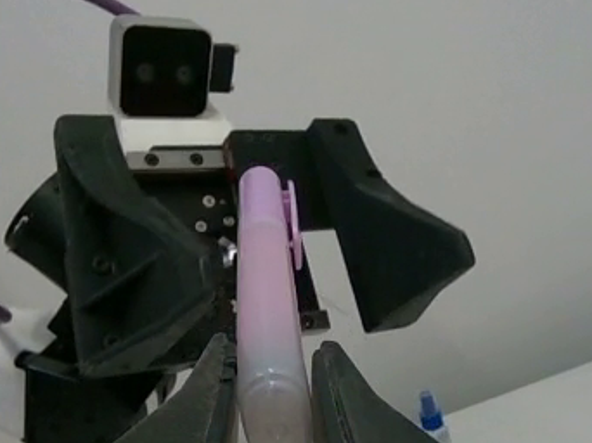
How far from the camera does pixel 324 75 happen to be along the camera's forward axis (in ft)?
2.686

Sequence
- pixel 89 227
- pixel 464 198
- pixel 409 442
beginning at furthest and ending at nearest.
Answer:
1. pixel 464 198
2. pixel 89 227
3. pixel 409 442

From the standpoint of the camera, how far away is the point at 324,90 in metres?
0.823

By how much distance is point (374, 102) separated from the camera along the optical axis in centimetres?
84.2

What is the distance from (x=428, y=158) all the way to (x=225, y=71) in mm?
591

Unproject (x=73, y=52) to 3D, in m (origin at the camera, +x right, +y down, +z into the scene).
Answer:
(-0.242, -0.183, 0.745)

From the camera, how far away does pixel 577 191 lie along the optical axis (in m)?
0.939

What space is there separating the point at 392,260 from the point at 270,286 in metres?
0.104

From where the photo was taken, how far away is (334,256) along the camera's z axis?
2.889ft

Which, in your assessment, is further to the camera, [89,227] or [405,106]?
[405,106]

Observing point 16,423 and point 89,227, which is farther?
point 16,423

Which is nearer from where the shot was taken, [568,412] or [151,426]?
[151,426]

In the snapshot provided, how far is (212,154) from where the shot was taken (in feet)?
0.998

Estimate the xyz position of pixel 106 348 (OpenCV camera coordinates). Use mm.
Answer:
(-66, 44, 234)

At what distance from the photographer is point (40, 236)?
0.332m

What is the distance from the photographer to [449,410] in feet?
3.190

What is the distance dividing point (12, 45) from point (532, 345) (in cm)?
78.2

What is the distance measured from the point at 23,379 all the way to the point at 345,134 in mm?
214

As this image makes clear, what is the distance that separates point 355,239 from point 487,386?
77.3cm

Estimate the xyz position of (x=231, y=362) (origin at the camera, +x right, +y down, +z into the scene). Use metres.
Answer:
(-0.013, 0.029, 0.139)

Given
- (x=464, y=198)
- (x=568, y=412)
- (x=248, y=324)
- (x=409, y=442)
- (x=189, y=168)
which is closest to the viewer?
(x=409, y=442)

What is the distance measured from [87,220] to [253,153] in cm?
8.5

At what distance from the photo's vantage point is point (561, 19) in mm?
875
